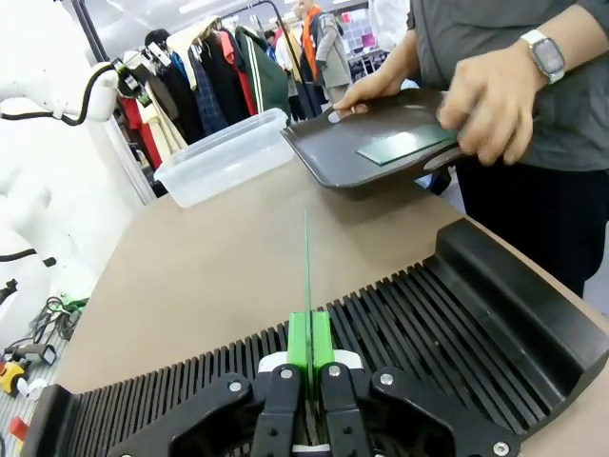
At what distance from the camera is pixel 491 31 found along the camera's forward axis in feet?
1.185

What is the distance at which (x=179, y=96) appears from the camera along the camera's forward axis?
1.722 meters

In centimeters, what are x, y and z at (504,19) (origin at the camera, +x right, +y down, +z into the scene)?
(26.2, -28.8, 33.1)

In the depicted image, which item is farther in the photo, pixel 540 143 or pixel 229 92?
pixel 229 92

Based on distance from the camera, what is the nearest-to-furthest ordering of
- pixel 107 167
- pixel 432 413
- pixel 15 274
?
pixel 432 413, pixel 15 274, pixel 107 167

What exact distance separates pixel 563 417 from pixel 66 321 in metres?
0.998

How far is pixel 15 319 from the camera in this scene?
0.966m

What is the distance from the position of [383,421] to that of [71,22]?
2.621 meters

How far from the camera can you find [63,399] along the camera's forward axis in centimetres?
27.7

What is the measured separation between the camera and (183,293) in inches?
17.34

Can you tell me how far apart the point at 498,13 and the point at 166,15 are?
538.0cm

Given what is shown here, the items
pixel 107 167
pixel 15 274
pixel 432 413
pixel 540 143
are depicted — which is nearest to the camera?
pixel 432 413

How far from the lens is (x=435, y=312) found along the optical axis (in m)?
0.250

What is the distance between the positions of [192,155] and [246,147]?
0.234m

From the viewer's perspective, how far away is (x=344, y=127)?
588mm

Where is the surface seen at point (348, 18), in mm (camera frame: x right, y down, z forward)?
(1076, -5513, 7365)

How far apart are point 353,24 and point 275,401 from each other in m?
9.050

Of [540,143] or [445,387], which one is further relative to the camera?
[540,143]

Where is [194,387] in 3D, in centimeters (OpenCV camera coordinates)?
(-9.6, 12.9, 26.5)

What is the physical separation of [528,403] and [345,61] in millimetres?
3520

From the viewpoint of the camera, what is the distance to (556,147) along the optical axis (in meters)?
0.396

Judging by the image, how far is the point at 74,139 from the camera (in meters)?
1.562

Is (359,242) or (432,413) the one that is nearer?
(432,413)
